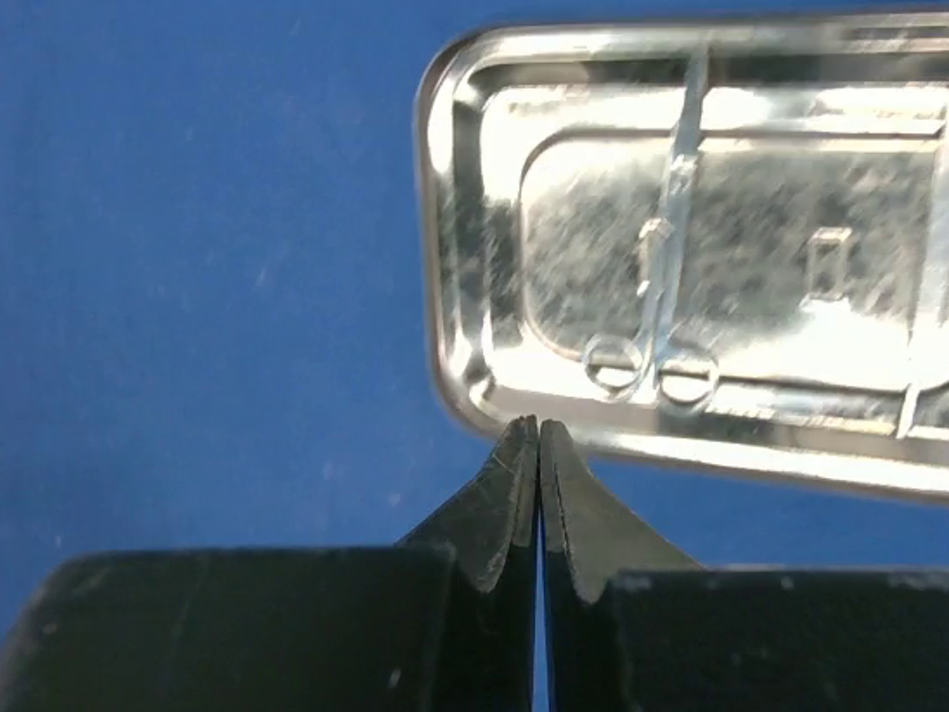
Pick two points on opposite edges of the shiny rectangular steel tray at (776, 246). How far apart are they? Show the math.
True size ≈ 16.6 cm
Opposite edges: (751, 19), (751, 475)
Size in pixels = 475 − 19 = 456 px
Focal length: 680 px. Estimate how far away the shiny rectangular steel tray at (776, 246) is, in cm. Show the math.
Depth = focal length × true size / size in pixels = 680 × 16.6 / 456 = 24.8 cm
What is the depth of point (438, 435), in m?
0.312
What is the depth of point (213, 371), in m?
0.342
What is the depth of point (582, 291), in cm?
27.0
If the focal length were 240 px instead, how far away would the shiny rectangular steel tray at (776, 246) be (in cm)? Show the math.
Depth = focal length × true size / size in pixels = 240 × 16.6 / 456 = 8.7 cm
